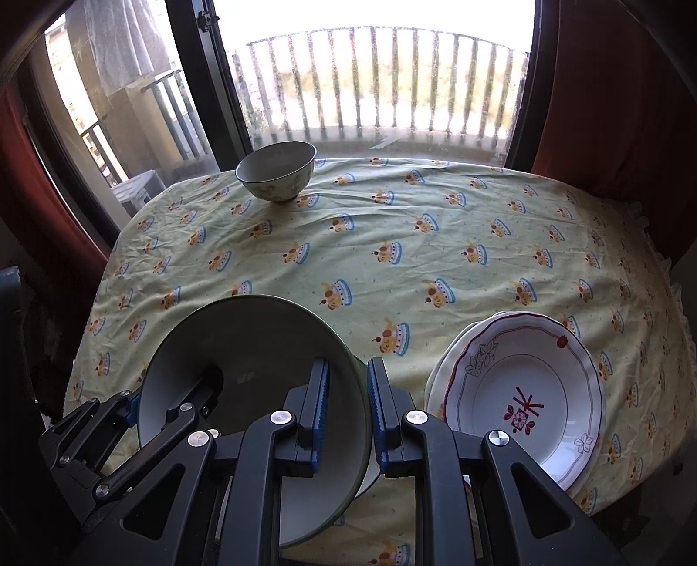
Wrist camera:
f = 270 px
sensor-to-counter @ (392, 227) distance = 351 mm
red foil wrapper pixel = red foil wrapper not found
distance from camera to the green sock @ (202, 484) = not visible
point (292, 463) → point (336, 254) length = 286 mm
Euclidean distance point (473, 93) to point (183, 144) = 2435 mm
